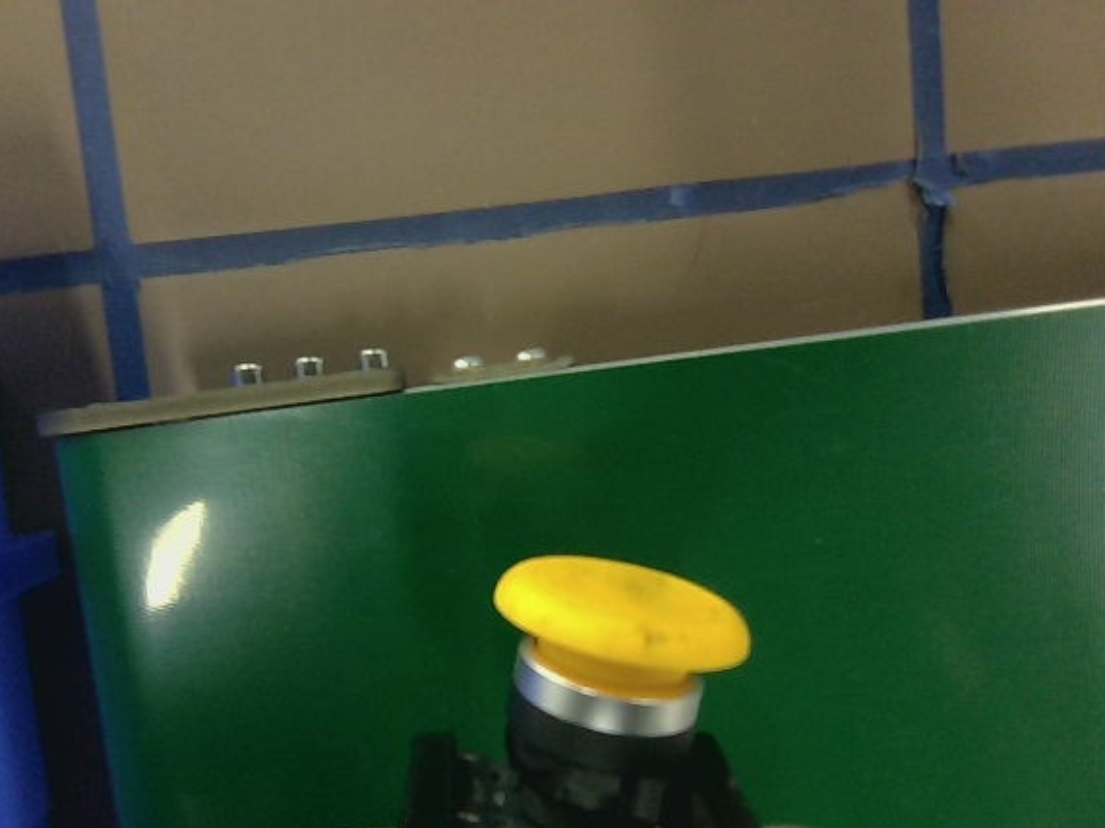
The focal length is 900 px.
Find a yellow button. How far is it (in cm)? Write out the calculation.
Position in the image: (626, 629)
Endpoints: (496, 604), (747, 654)
Span in the image = √((747 - 496)² + (654 - 604)²) = 256 px
Physical span ≈ 4.1 cm
Depth = focal length × physical span / span in the image = 900 × 4.1 / 256 = 14.4 cm
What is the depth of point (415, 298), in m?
0.267
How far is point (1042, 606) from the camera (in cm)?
21.4
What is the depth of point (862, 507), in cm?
20.9
